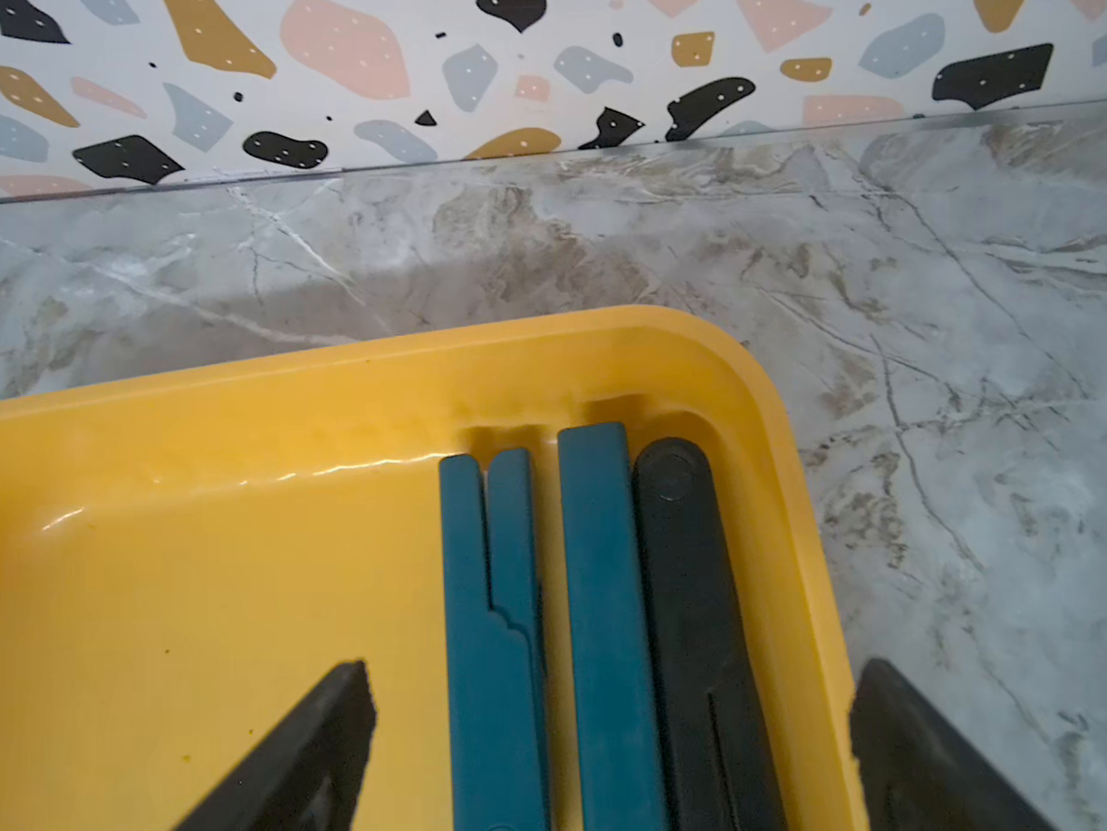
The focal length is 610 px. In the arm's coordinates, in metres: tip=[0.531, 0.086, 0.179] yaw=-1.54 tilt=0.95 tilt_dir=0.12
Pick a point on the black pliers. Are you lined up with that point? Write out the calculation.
Black pliers: at (689, 607)
Spot straight below the gripper: (663, 691)
Offset right in the picture ≈ 0.010 m
Offset up in the picture ≈ 0.025 m
Picture right, in the arm's axes = (cos(yaw), sin(yaw)) = (cos(-1.54), sin(-1.54)) = (0.031, -1.000)
Picture up, in the arm's axes = (-sin(yaw), cos(yaw)) = (1.000, 0.031)
Move = offset right × picture right + offset up × picture up = 0.010 × (0.031, -1.000) + 0.025 × (1.000, 0.031) = (0.025, -0.009) m
Target = tip + move = (0.531, 0.086) + (0.025, -0.009) = (0.556, 0.077) m
Length of the move = √(0.025² + (-0.009)²) = 0.027 m
Lined up (within 0.02 m)? 0.027 ≥ 0.02, so no
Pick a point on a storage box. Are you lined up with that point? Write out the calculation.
Storage box: at (40, 561)
Spot straight below the gripper: (663, 691)
Offset right in the picture ≈ -0.284 m
Offset up in the picture ≈ 0.046 m
Picture right, in the arm's axes = (cos(yaw), sin(yaw)) = (cos(-1.54), sin(-1.54)) = (0.031, -1.000)
Picture up, in the arm's axes = (-sin(yaw), cos(yaw)) = (1.000, 0.031)
Move = offset right × picture right + offset up × picture up = -0.284 × (0.031, -1.000) + 0.046 × (1.000, 0.031) = (0.037, 0.285) m
Target = tip + move = (0.531, 0.086) + (0.037, 0.285) = (0.568, 0.371) m
Length of the move = √(0.037² + 0.285²) = 0.287 m
Lined up (within 0.02 m)? 0.287 ≥ 0.02, so no
